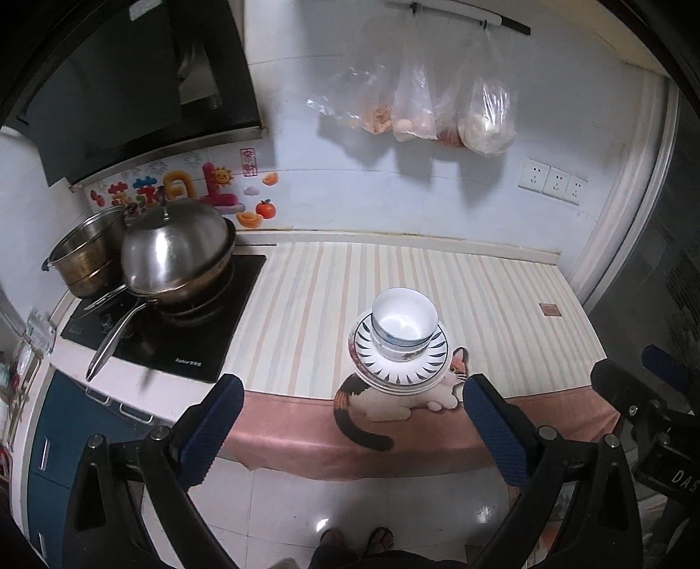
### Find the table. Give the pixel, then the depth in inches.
(394,280), 26.5 inches

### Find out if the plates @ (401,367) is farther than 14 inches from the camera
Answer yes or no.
yes

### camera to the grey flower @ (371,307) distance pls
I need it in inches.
I can't spot any grey flower.

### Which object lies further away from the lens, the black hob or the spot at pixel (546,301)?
the spot at pixel (546,301)

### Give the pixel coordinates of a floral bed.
I don't see any floral bed in this image.

